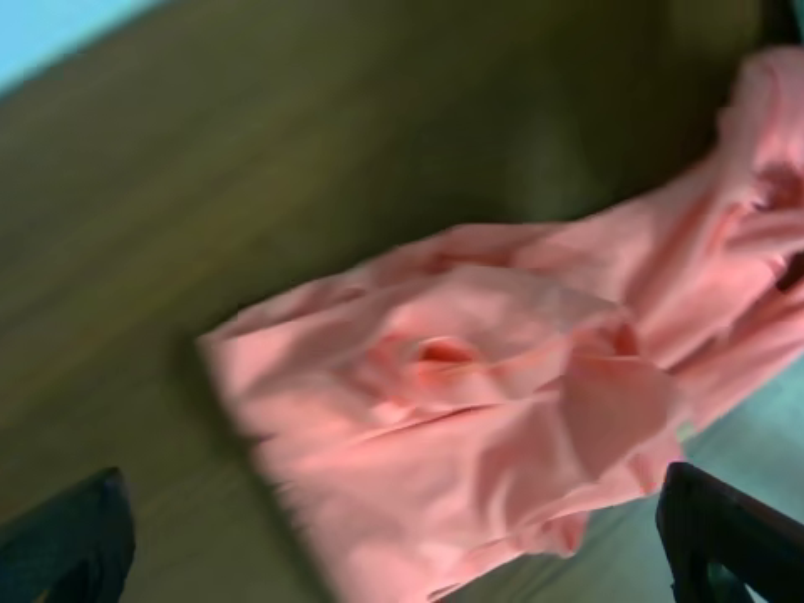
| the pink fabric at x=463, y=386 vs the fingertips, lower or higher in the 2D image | higher |
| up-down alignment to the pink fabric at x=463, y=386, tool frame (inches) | down by 1.5 |
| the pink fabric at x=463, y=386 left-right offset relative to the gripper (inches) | right by 0.9 |
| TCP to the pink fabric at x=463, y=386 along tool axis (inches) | 3.4 |
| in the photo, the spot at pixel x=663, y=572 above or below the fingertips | below |
